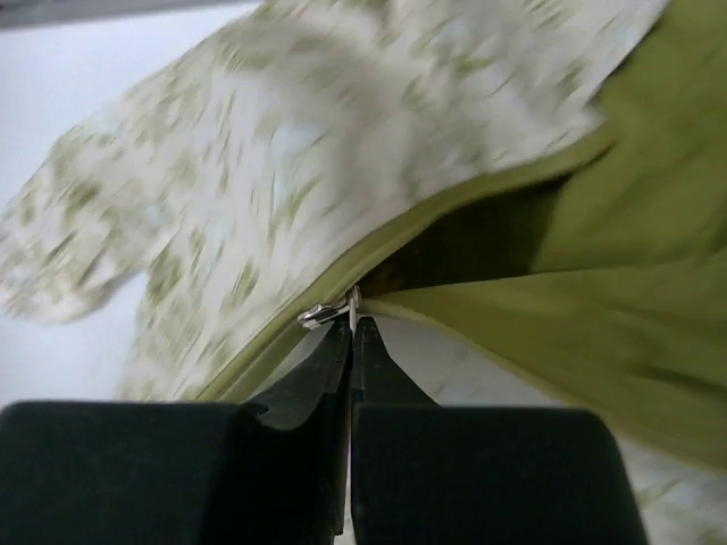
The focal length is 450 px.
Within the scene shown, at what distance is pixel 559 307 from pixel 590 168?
0.214 ft

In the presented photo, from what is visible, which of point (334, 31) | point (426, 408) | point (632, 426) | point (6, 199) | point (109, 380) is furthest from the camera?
point (6, 199)

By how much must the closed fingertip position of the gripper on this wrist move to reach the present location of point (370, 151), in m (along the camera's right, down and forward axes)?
(0.005, -0.071, 0.049)

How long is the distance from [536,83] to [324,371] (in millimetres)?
176

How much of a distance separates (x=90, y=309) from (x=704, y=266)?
1.486 ft

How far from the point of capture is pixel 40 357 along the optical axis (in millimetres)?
448

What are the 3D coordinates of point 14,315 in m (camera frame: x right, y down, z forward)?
(-0.379, 0.048, 0.465)

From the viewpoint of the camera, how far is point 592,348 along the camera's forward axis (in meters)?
0.183

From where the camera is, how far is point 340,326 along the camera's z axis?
13.0cm

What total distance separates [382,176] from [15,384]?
0.508 meters

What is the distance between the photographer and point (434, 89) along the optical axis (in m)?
0.210

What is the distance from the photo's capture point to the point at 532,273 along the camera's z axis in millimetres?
208

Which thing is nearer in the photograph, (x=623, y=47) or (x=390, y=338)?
(x=623, y=47)

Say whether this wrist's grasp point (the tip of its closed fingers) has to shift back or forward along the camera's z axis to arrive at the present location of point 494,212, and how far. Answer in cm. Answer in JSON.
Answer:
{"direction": "forward", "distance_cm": 6.5}

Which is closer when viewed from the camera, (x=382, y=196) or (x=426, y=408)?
(x=426, y=408)

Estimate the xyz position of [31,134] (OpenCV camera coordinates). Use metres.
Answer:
(-0.365, -0.144, 0.470)

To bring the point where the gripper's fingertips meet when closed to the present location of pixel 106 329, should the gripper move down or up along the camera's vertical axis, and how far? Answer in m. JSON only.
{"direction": "down", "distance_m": 0.035}

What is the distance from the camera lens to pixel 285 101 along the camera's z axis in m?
0.212

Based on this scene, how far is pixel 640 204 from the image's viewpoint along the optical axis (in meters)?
0.190

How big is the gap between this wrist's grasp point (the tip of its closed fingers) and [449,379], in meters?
0.103

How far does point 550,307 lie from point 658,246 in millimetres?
53

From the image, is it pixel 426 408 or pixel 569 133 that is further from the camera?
pixel 569 133

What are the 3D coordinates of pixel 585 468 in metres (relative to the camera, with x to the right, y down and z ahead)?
(0.015, 0.014, 0.031)

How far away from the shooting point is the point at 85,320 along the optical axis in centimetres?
41.0

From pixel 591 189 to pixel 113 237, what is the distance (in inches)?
13.27

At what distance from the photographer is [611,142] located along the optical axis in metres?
0.195

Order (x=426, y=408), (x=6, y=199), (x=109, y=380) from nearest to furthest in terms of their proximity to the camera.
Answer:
(x=426, y=408) < (x=109, y=380) < (x=6, y=199)
